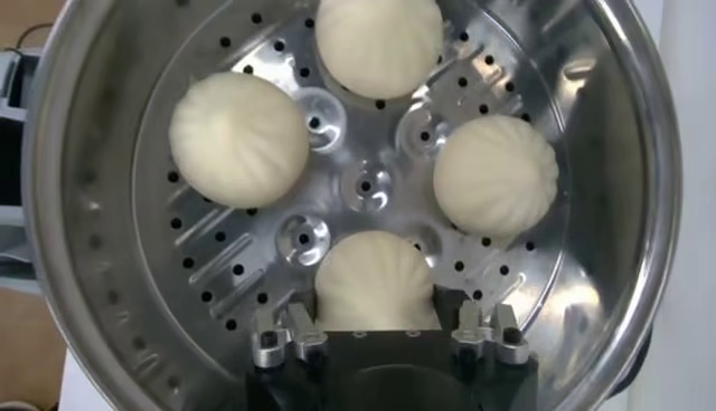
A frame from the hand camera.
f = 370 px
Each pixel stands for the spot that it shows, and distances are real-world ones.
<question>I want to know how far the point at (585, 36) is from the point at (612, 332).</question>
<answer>Around 0.155m.</answer>
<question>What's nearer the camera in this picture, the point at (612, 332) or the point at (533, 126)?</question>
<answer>The point at (612, 332).</answer>
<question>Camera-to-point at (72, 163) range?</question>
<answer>Around 0.165m.</answer>
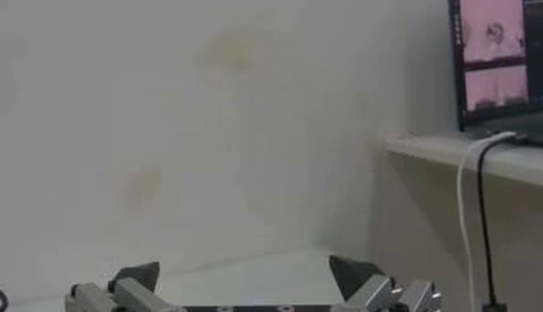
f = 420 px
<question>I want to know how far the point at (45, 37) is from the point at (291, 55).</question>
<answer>Around 0.350m.</answer>
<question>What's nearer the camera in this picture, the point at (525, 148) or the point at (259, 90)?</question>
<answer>The point at (525, 148).</answer>
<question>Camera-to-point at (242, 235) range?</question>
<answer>Around 0.669m.</answer>
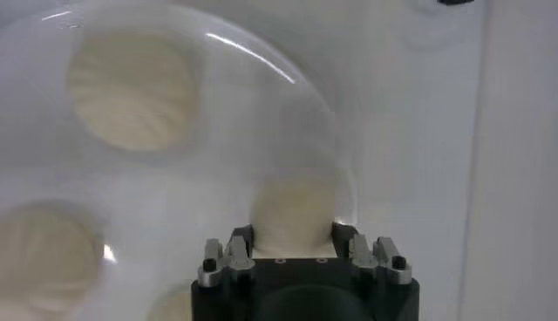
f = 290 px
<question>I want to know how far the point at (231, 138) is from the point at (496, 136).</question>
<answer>Around 0.301m.</answer>
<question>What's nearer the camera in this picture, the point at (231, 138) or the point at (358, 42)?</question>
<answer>The point at (231, 138).</answer>
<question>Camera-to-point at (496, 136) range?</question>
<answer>Around 0.325m.</answer>
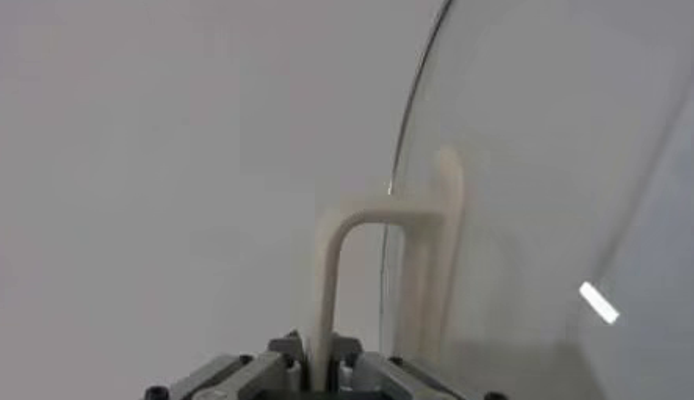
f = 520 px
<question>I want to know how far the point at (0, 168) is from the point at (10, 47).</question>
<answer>Around 0.132m.</answer>
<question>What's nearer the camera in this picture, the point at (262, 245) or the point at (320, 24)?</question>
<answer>The point at (320, 24).</answer>
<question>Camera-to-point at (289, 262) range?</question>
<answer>Around 0.596m.</answer>
